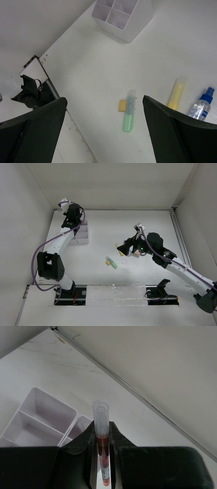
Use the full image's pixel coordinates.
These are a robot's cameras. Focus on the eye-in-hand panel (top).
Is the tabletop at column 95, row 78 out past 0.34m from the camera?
yes
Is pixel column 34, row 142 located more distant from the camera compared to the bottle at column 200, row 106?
no
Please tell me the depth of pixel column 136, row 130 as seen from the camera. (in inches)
14.3in
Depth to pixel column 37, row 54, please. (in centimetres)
72.6cm
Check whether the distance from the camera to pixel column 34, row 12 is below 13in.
no
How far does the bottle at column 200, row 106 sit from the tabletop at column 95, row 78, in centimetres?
33.1cm
